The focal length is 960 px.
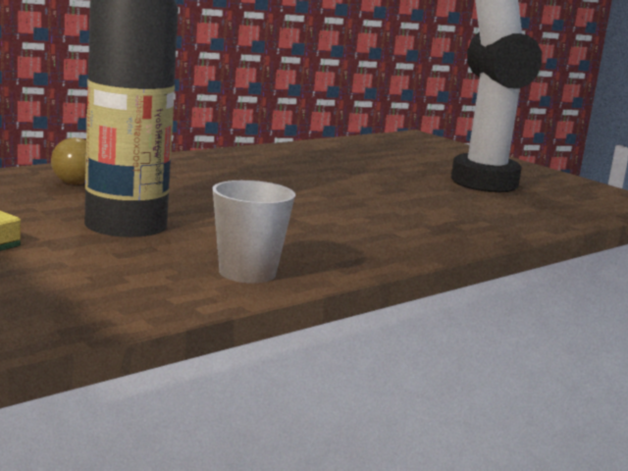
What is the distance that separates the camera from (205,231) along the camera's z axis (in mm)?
1043

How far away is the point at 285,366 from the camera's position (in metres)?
2.368

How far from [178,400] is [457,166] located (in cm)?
105.5

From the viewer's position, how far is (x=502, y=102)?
130.8 centimetres

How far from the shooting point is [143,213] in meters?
0.997

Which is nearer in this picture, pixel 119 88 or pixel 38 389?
pixel 38 389

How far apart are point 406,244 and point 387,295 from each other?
0.414ft

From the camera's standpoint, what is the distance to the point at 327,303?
897 millimetres

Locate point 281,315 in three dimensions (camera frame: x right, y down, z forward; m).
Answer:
(-0.029, 0.072, 0.861)

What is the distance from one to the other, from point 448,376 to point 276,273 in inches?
61.33

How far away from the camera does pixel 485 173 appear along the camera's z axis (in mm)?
1319

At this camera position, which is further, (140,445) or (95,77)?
(140,445)

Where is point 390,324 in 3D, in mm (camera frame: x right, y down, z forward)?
(213, 248, 2691)

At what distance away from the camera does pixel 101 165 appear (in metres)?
0.979

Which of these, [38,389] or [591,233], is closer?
[38,389]

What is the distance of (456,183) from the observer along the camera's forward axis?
135.2cm

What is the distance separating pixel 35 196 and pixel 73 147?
0.076m
